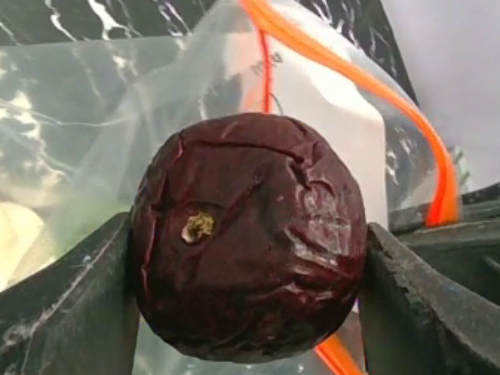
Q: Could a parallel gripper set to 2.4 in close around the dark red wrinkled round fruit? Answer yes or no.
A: yes
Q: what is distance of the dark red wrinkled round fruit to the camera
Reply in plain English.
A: Around 4.7 in.
